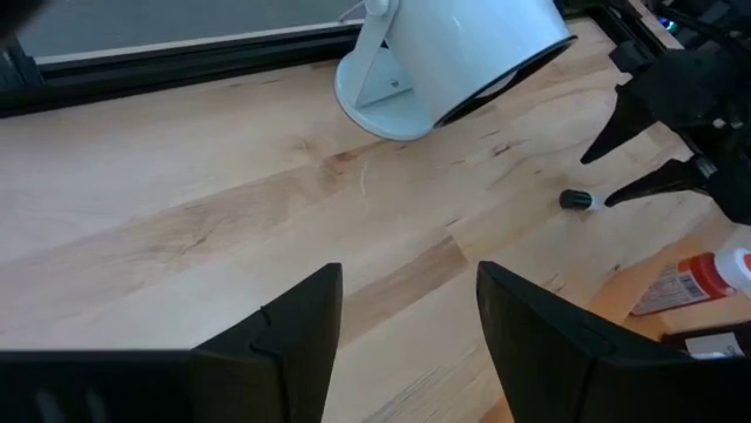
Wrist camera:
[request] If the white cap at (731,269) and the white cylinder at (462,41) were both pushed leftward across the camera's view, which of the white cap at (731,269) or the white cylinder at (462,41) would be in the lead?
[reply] the white cylinder
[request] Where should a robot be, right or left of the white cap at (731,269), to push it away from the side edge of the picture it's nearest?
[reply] right
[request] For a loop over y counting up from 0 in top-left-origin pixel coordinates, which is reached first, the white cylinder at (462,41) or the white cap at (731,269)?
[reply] the white cylinder
